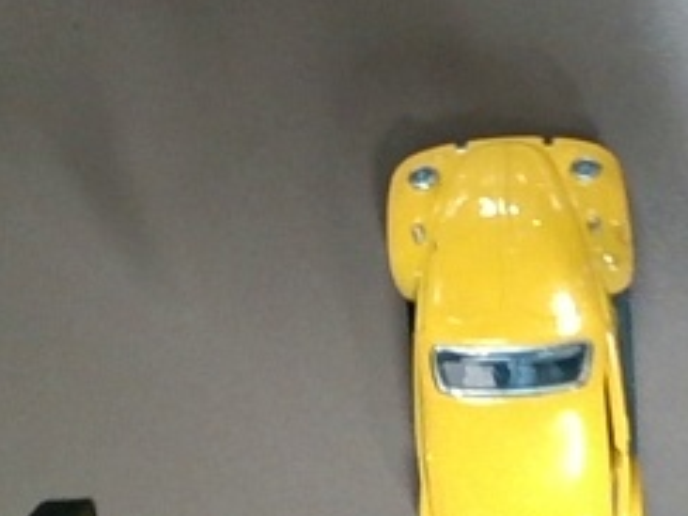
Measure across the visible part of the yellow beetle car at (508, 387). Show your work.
True size ≈ 3.9 cm
Edges: (413, 395), (629, 378)
Size in the image = √((629 - 413)² + (395 - 378)²) = 217 px
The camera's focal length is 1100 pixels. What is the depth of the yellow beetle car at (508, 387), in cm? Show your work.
Depth = focal length × true size / size in the image = 1100 × 3.9 / 217 = 19.8 cm
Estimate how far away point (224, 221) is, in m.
0.220
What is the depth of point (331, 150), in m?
0.216
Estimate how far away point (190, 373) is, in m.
0.227
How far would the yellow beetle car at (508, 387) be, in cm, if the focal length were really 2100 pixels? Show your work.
Depth = focal length × true size / size in the image = 2100 × 3.9 / 217 = 37.7 cm
